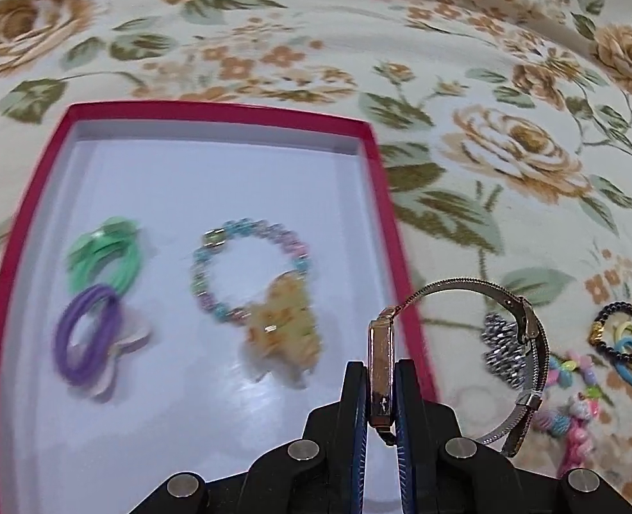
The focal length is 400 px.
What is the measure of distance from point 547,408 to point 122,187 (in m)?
0.292

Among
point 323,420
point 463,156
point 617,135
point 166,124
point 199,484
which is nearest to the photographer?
point 199,484

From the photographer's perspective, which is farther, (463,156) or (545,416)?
(463,156)

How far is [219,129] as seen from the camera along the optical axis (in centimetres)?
25.2

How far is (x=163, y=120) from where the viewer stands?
0.240m

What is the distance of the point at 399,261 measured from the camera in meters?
0.210

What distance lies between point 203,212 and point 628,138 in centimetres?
54.2

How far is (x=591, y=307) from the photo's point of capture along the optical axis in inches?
9.56

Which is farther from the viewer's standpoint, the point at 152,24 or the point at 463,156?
the point at 152,24

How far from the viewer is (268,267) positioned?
0.217m

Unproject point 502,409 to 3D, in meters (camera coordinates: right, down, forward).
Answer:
(0.104, 0.087, 0.194)

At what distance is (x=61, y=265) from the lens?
189 millimetres

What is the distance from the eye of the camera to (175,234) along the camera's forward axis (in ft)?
0.704

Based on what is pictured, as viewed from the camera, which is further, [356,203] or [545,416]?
[356,203]

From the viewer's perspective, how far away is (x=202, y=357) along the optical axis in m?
0.185

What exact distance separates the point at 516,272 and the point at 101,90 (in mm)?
365

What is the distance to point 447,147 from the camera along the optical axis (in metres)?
0.302

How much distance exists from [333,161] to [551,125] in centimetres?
26.7

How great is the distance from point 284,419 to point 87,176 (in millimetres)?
190

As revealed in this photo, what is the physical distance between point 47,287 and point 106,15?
307 millimetres

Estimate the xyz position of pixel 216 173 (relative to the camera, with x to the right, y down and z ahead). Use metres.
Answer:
(-0.064, -0.053, 0.243)

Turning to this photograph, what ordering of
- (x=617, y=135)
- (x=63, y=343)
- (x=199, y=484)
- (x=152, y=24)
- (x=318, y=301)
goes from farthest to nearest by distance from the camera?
1. (x=617, y=135)
2. (x=152, y=24)
3. (x=318, y=301)
4. (x=63, y=343)
5. (x=199, y=484)

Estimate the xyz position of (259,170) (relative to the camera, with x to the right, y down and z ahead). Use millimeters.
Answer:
(-37, -56, 251)
